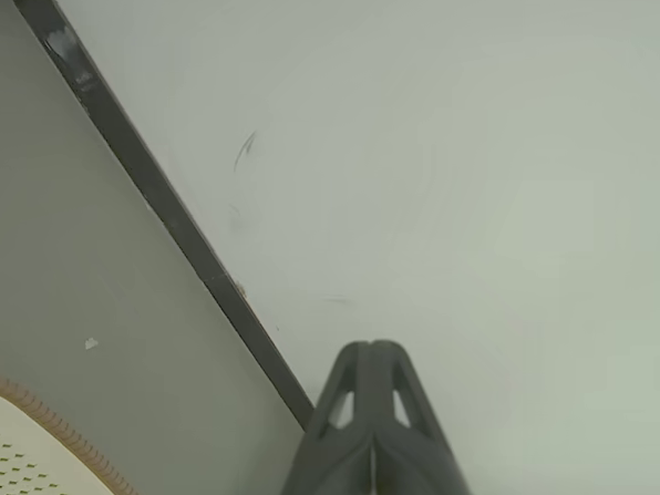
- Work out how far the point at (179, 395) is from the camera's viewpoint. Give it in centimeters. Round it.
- 72 centimeters
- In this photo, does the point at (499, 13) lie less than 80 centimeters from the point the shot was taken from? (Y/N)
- Y
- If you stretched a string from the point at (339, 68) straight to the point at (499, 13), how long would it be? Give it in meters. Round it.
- 0.19 meters
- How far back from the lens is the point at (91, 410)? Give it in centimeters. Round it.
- 59 centimeters
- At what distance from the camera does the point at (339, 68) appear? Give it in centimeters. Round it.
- 64 centimeters
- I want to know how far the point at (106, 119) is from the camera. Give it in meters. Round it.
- 0.74 meters
